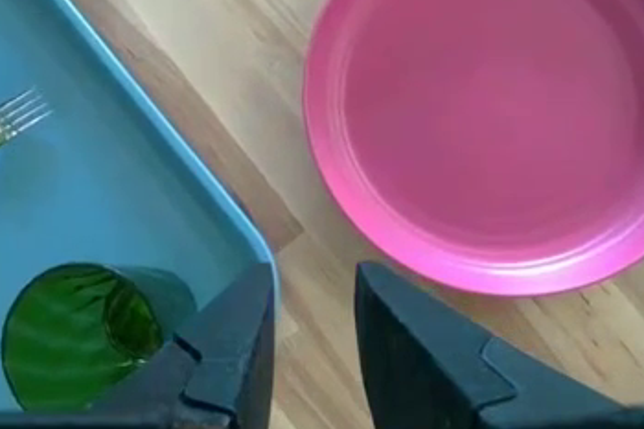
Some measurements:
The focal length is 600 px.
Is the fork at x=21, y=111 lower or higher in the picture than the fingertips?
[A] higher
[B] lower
A
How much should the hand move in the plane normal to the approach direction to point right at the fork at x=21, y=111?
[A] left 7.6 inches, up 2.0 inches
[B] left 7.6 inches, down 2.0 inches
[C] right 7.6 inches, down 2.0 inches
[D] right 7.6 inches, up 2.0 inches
B
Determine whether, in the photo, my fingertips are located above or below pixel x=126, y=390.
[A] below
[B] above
B
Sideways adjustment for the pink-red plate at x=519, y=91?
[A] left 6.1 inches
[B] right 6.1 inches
B
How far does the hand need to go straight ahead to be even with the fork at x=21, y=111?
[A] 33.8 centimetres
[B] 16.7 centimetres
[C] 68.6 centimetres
A
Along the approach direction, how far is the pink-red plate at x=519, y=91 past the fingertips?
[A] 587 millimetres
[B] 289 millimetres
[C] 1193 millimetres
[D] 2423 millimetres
B
